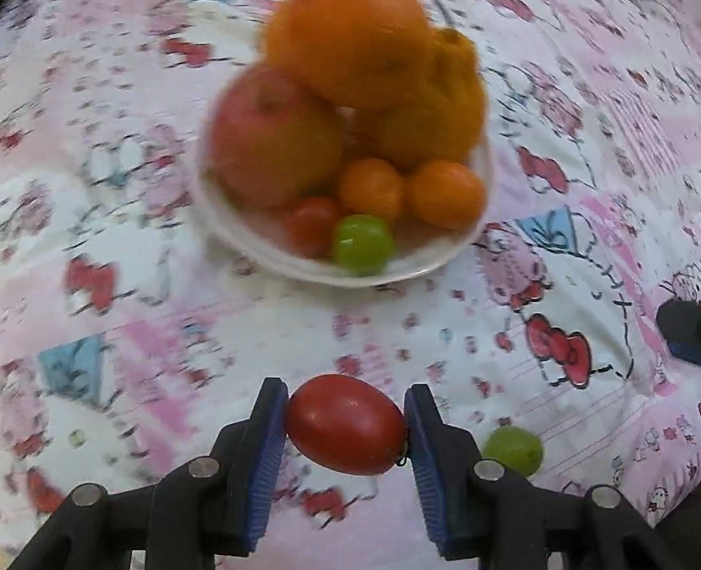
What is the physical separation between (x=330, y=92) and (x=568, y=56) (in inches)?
11.96

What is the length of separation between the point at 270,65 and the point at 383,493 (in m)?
0.258

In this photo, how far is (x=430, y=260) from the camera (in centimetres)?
21.9

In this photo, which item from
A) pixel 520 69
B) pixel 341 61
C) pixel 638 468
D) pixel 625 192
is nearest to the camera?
pixel 341 61

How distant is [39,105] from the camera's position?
0.244m

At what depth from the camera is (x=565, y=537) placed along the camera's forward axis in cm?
6.1

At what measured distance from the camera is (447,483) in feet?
0.244

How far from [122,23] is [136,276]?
0.279 m

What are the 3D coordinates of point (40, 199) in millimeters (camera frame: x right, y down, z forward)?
(-224, -63, 222)

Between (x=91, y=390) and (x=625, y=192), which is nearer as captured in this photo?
(x=91, y=390)

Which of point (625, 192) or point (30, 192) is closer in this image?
point (30, 192)

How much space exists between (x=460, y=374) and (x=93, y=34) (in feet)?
1.427

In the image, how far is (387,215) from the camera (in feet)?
0.714

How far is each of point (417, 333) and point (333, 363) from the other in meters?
0.051

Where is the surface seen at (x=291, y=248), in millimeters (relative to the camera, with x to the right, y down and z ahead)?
(-33, -21, 221)

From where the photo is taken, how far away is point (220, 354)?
8.28 inches

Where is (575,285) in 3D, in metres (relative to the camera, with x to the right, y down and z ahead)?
(0.154, 0.000, 0.244)

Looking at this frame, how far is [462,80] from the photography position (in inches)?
7.70

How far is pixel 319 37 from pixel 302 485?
213mm

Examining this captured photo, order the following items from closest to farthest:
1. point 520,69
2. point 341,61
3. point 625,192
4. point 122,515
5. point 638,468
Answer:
point 122,515, point 341,61, point 638,468, point 625,192, point 520,69

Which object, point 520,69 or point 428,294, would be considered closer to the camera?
point 428,294

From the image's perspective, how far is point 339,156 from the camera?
21.5 centimetres

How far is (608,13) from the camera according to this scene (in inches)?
14.10
